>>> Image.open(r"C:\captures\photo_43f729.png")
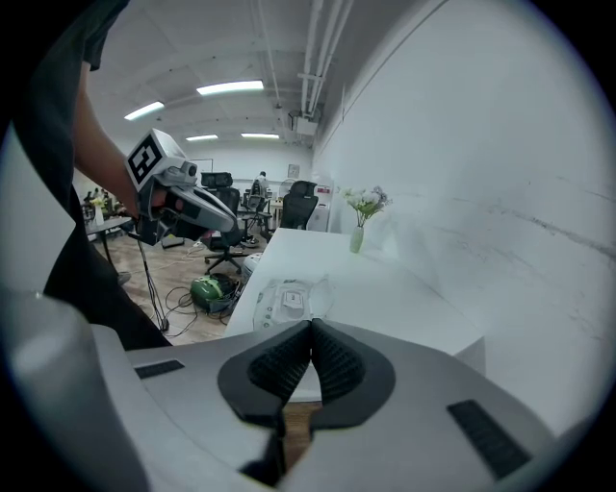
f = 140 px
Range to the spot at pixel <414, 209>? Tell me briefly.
Close to 60.0 centimeters.
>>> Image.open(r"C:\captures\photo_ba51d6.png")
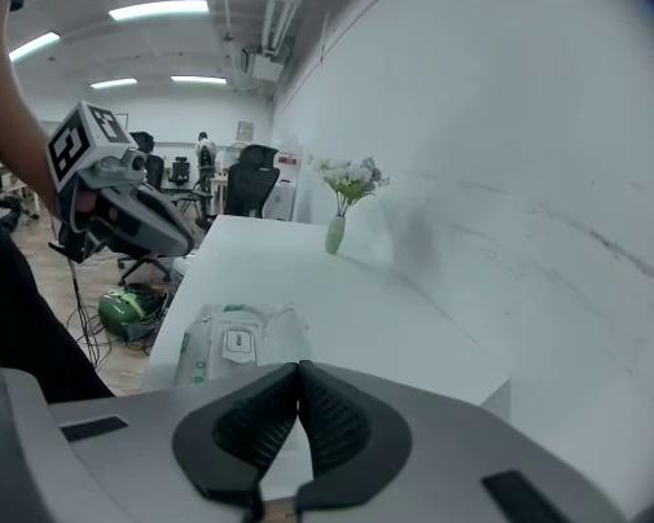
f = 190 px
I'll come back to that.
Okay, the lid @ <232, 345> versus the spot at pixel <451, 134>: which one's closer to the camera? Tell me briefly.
The lid @ <232, 345>.
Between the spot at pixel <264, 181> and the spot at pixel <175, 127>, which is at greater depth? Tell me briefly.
The spot at pixel <175, 127> is more distant.
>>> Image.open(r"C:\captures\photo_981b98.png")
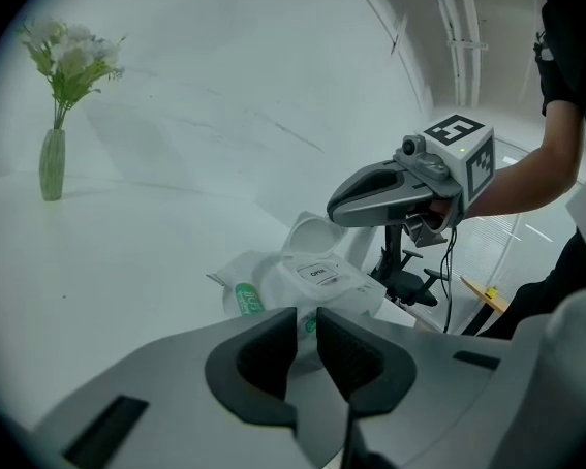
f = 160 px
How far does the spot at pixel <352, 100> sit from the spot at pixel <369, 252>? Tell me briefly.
They're about 183.0 centimeters apart.
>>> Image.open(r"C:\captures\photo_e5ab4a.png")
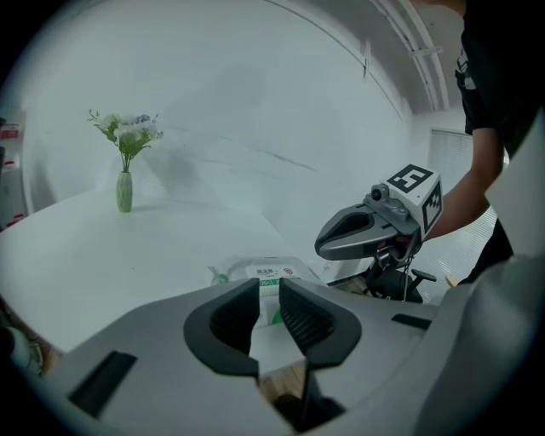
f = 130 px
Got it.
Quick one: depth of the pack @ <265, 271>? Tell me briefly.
That's 23.8 centimeters.
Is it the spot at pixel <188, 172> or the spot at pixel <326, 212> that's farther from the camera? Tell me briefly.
The more distant is the spot at pixel <326, 212>.
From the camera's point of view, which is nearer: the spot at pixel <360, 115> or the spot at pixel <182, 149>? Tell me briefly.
The spot at pixel <182, 149> is closest.
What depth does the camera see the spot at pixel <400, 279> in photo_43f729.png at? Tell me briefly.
The depth is 52.0 centimeters.
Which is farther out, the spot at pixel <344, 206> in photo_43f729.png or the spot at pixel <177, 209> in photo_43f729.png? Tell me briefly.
The spot at pixel <344, 206> in photo_43f729.png.
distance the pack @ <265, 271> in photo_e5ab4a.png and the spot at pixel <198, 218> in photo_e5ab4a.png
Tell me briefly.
Estimated: 36.4 centimeters.
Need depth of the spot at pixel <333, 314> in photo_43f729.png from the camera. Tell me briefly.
The camera is 32.8 centimeters from the spot at pixel <333, 314> in photo_43f729.png.
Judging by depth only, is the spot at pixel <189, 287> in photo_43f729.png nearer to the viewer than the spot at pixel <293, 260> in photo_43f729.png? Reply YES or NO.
NO
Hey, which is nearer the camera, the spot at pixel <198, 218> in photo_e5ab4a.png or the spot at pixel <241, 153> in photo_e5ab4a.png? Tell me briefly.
The spot at pixel <198, 218> in photo_e5ab4a.png is nearer.
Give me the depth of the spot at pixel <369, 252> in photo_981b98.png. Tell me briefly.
Close to 201.8 centimeters.
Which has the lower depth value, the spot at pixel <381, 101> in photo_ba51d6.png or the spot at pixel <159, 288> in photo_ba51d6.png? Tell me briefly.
It's the spot at pixel <381, 101> in photo_ba51d6.png.
